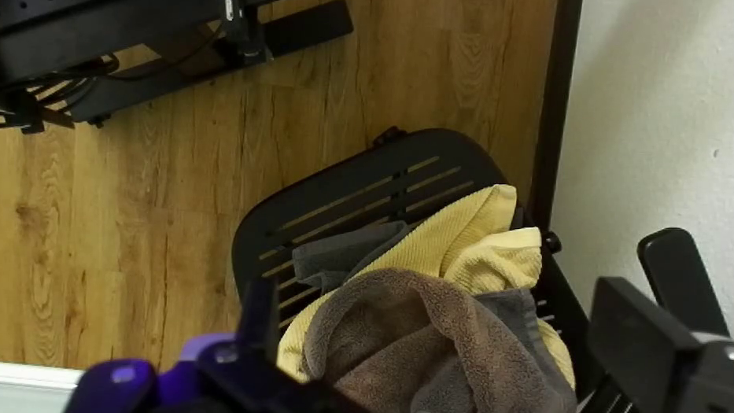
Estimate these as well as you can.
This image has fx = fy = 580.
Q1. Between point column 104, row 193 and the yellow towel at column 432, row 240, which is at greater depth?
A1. point column 104, row 193

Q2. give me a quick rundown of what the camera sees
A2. The view looks down at a black slatted surface with a pile of brown, yellow and dark grey cloths on it. Below is a wood-look floor, with a black metal frame and some cables at the upper left and a pale wall on the right. Dark, blurry parts, probably the gripper, show along the bottom edge.

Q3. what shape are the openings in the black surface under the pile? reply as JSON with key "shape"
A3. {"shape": "long narrow slots"}

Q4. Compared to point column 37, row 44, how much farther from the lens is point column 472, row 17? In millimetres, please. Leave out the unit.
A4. 743

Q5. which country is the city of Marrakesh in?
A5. Marrakesh is in Morocco.

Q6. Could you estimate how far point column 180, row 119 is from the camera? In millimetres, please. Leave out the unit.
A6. 1195

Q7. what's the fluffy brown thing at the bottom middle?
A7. It looks like a crumpled brown towel.

